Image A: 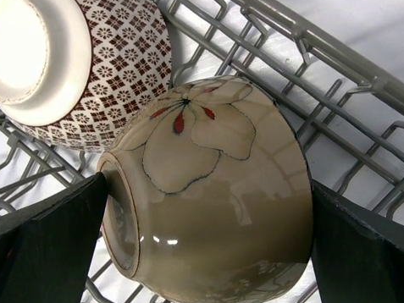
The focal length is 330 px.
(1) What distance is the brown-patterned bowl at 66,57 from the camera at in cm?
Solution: 16.4
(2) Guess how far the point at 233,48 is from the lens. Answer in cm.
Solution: 19.6
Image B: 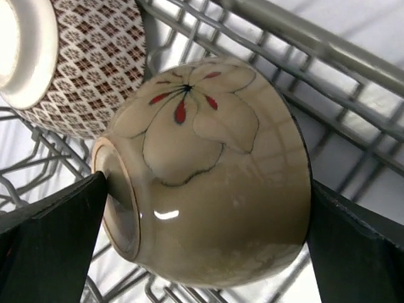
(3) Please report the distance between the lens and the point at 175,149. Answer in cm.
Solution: 11.4
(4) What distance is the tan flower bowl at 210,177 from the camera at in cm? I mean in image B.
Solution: 11.1
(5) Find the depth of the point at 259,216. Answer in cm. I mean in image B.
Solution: 11.3
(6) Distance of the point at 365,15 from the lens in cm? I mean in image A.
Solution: 17.2
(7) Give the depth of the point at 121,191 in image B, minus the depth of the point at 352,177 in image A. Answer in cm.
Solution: -6.0
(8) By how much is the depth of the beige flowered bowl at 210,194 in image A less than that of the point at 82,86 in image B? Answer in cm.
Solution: 8.9
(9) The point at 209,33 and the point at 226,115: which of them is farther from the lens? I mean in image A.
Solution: point at 209,33
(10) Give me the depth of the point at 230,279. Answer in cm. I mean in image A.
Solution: 11.3
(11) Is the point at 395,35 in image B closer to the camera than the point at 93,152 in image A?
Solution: yes
